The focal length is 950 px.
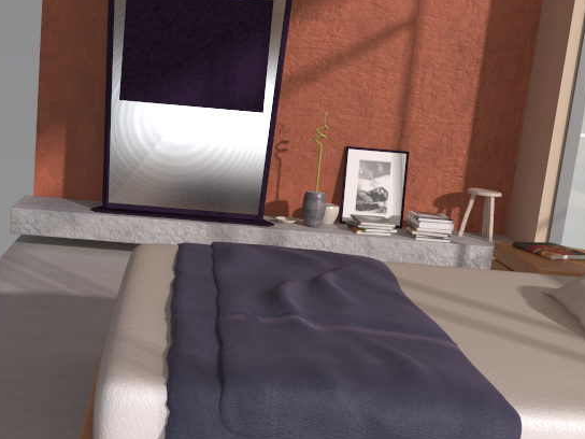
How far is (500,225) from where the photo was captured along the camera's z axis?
7.23 meters

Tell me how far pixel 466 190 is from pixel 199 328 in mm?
4691

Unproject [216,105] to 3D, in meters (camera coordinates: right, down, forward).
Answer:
(-0.51, -0.76, 6.41)

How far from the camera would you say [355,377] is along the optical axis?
2446 millimetres

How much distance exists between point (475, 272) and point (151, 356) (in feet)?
6.52

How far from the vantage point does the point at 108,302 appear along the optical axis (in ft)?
16.9

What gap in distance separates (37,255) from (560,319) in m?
3.73

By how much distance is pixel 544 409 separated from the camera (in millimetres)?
2481

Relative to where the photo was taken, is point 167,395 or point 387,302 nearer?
point 167,395

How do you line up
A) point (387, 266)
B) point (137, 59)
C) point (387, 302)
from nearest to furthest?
1. point (387, 302)
2. point (387, 266)
3. point (137, 59)

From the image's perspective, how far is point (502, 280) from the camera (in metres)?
4.04

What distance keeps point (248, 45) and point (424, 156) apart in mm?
1581

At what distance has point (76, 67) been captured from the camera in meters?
6.69

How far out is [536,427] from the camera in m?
2.45

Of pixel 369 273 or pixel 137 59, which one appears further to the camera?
pixel 137 59

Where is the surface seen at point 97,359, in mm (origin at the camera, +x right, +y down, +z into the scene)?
(-872, 626, 4185)

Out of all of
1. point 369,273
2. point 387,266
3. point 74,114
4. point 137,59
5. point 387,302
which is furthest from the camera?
point 74,114

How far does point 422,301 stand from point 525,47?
4.02 metres

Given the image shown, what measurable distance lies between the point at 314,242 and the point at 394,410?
13.6ft

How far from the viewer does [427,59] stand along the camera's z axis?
697cm

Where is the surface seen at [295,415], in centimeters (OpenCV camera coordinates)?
(1, 48, 233)

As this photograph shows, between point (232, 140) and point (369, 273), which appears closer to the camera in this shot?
point (369, 273)

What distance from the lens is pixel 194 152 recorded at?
253 inches
